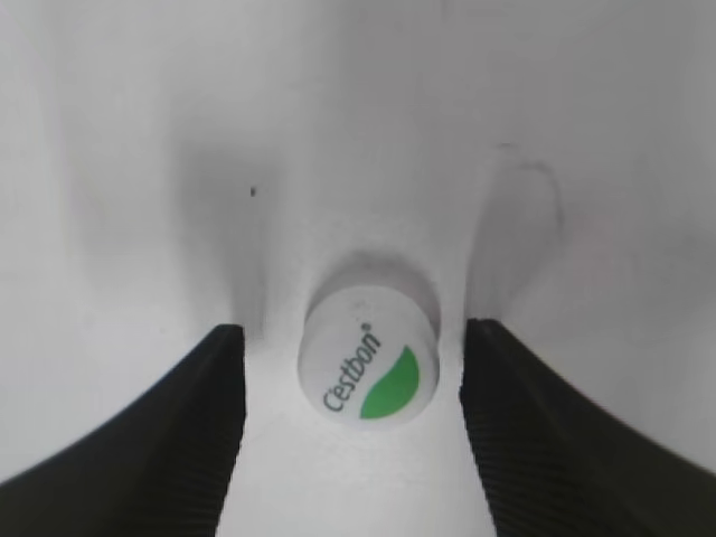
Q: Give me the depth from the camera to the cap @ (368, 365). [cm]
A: 11.1 cm
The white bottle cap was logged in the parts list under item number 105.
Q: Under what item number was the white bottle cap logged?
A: The white bottle cap was logged under item number 105.
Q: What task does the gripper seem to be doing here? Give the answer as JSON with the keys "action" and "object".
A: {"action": "reaching to pick up", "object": "white bottle cap"}
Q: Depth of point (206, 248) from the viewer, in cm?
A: 11.8 cm
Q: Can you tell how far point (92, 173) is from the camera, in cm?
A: 11.3 cm
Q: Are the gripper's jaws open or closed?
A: Open
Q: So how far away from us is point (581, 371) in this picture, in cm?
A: 12.4 cm
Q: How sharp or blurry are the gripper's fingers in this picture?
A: Somewhat blurry
